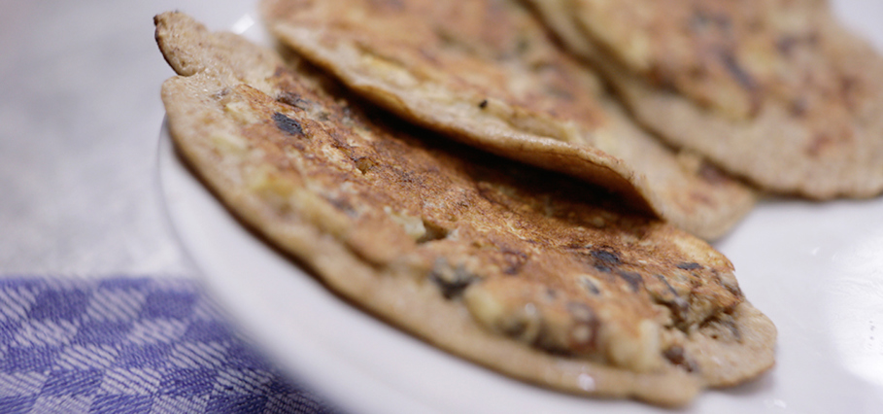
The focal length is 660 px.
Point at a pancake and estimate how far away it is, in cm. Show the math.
Position in the image: (457, 231)
Edges: (165, 90), (758, 372)
Apparent span = sqrt((758 - 165)**2 + (372 - 90)**2) = 657 px
True span ~ 11.5 cm
Depth = focal length * true span / apparent span = 660 * 11.5 / 657 = 11.6 cm
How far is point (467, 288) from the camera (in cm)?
10.6
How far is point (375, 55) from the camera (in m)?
0.157
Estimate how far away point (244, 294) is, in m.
0.096
